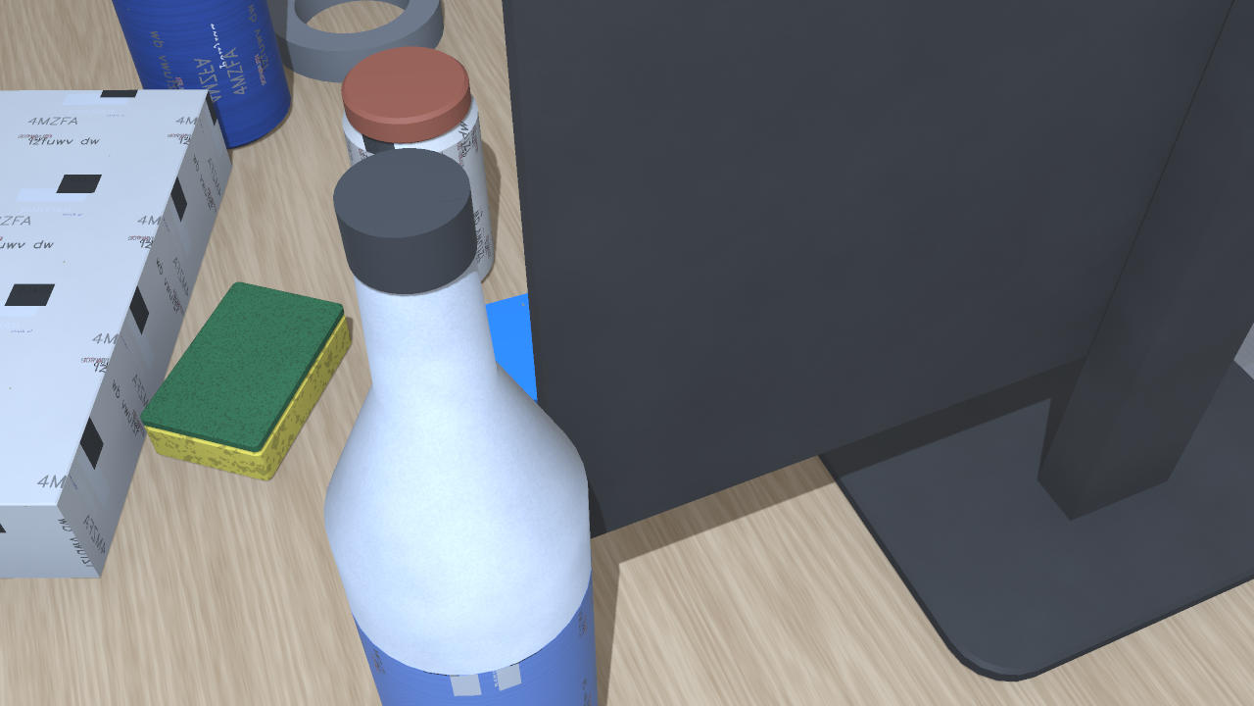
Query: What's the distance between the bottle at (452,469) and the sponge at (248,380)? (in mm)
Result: Around 311 millimetres, point to point.
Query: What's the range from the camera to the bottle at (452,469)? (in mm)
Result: The depth is 316 millimetres.
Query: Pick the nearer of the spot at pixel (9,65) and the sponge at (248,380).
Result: The sponge at (248,380) is nearer.
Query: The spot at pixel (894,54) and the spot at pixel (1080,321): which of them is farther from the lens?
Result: The spot at pixel (1080,321), by depth.
